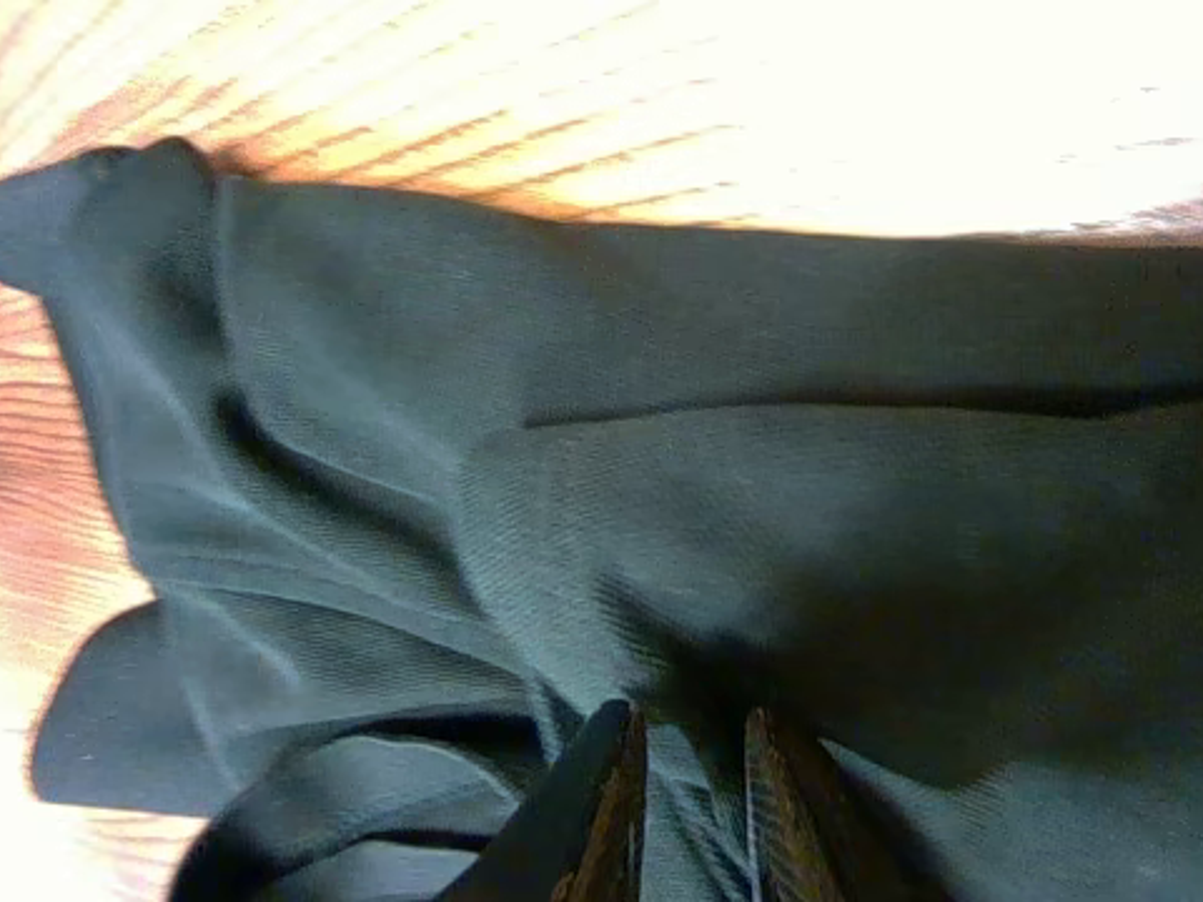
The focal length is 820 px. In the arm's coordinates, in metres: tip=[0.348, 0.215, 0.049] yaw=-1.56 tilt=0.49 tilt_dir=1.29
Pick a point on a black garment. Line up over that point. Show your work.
Black garment: pixel (1031, 504)
Spot straight below the gripper: (755, 668)
Gap right in the picture ≈ 0.031 m
Gap up in the picture ≈ 0.024 m
Picture right, in the arm's axes = (cos(yaw), sin(yaw)) = (cos(-1.56), sin(-1.56)) = (0.011, -1.000)
Picture up, in the arm's axes = (-sin(yaw), cos(yaw)) = (1.000, 0.011)
Move = gap right · picture right + gap up · picture up = 0.031 · (0.011, -1.000) + 0.024 · (1.000, 0.011) = (0.024, -0.031) m
New position = tip + move = (0.348, 0.215) + (0.024, -0.031) = (0.372, 0.184) m
Length of the move = √(0.024² + (-0.031)²) = 0.039 m
Already lined up (within 0.02 m)? 0.039 ≥ 0.02, so no
